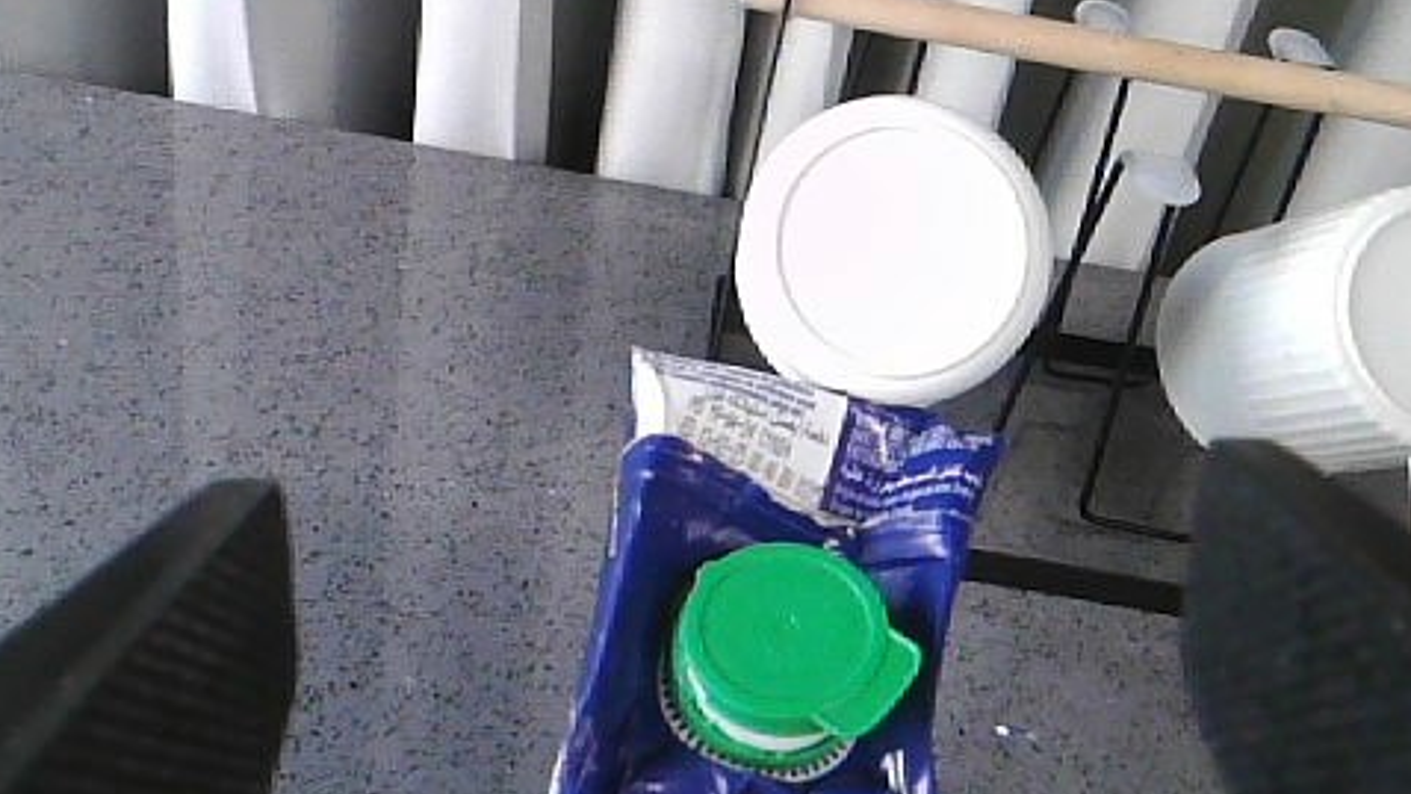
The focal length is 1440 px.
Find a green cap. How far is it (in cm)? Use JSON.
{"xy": [792, 665], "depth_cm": 21.1}
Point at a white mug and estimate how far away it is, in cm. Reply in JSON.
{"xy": [1382, 332], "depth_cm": 39.7}
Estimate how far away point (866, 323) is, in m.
0.392
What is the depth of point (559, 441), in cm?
50.9
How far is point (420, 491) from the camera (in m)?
0.481
